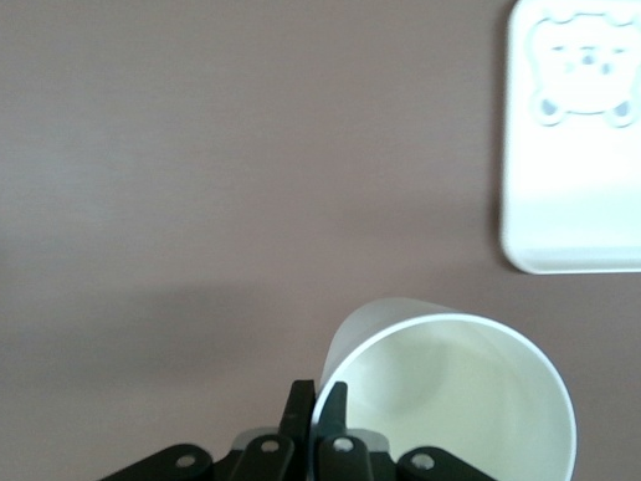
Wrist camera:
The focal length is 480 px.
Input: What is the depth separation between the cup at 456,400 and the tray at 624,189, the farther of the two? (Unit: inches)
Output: 6.8
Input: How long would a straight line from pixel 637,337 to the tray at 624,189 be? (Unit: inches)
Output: 5.0
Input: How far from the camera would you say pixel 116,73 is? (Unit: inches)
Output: 14.0
